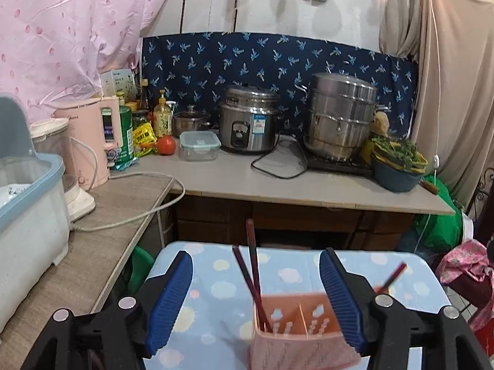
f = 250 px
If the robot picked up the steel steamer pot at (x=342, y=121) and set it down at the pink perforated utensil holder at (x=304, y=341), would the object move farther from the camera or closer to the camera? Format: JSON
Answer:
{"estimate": "closer"}
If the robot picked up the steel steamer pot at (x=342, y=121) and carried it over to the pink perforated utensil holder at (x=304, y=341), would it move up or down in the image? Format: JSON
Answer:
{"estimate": "down"}
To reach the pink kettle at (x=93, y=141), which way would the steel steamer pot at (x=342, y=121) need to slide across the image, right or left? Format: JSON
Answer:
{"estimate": "left"}
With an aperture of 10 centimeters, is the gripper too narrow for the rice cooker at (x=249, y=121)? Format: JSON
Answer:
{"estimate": true}
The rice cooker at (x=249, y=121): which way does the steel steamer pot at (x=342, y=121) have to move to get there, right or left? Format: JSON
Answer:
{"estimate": "left"}
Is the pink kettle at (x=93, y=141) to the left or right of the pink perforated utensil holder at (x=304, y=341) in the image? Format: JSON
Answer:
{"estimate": "left"}
